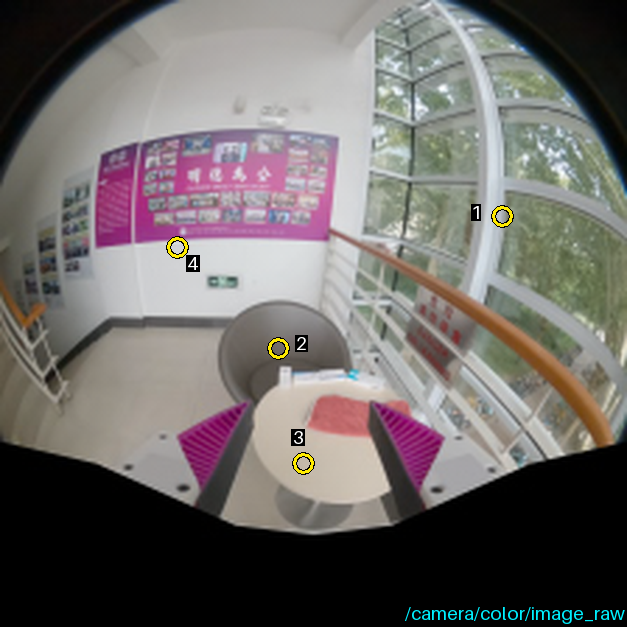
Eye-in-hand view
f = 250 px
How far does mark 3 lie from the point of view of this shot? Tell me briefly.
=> The camera's distance to mark 3 comes out to 0.6 m.
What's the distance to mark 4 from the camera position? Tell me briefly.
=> The z-distance from the camera to mark 4 is 2.3 m.
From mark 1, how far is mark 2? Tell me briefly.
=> The distance of mark 1 from mark 2 is about 1.9 m.
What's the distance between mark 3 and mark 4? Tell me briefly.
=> Mark 3 and mark 4 are 2.4 m apart.
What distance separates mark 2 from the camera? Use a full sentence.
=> Relative to the camera, mark 2 sits at a depth of 1.6 m.
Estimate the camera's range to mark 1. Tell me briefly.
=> The image puts mark 1 at a depth of 1.3 m.
